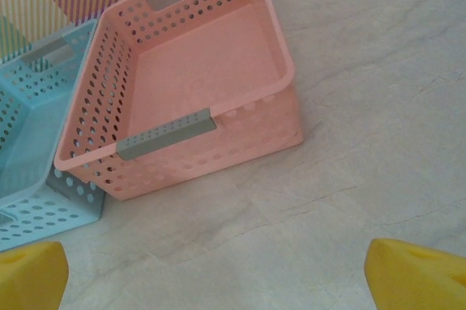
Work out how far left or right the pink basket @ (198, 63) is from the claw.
Left 19 mm
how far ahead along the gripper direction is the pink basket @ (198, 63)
346 mm
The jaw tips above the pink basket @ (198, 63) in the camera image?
No
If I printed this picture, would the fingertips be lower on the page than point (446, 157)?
Yes
